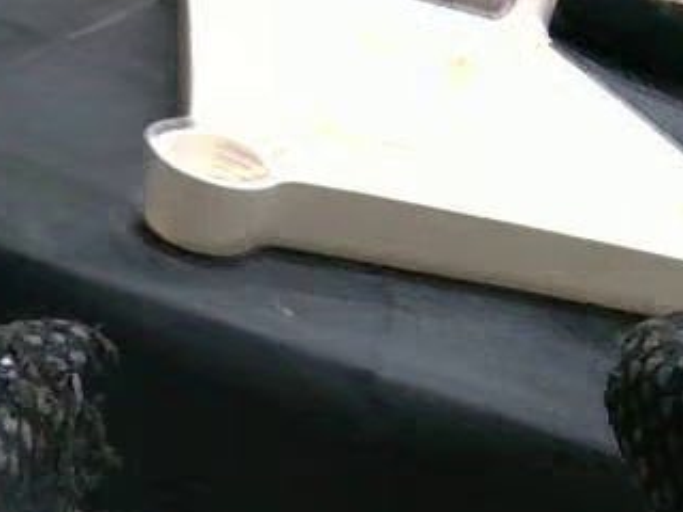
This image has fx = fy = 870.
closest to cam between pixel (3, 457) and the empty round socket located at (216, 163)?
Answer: pixel (3, 457)
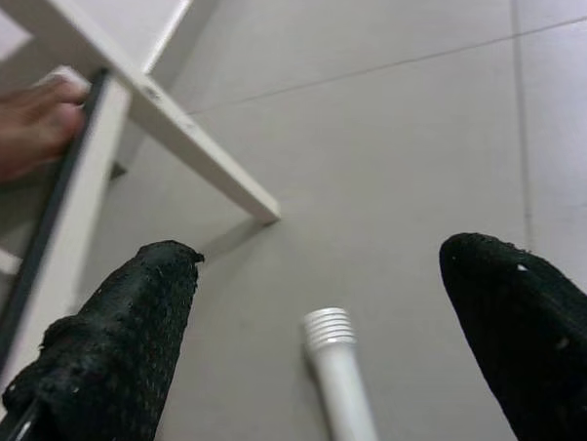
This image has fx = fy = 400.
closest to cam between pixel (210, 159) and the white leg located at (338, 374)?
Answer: white leg located at (338, 374)
